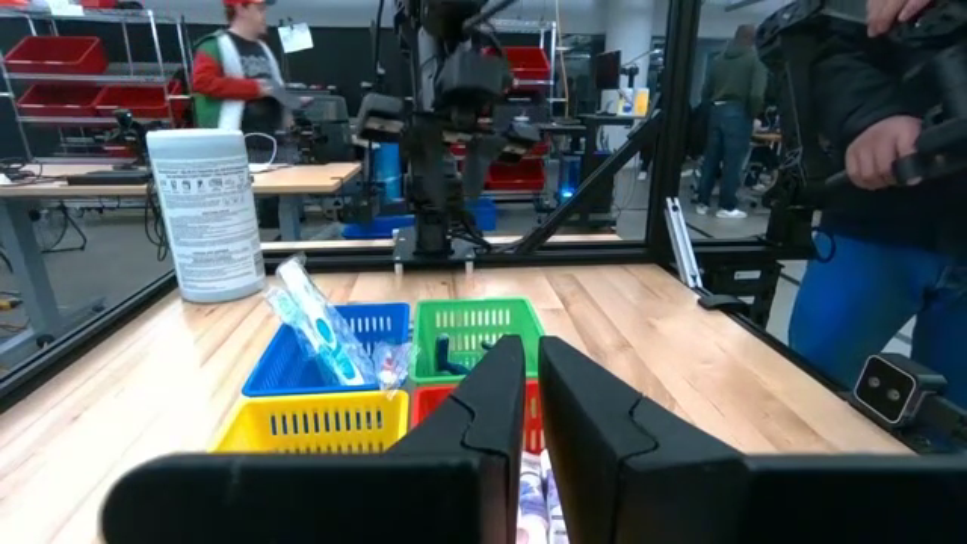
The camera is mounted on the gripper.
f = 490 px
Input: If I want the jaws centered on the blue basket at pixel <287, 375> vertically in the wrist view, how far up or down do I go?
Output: 150 mm down
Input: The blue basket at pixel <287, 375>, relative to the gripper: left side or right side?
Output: Left
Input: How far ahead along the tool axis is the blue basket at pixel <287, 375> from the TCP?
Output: 241 mm
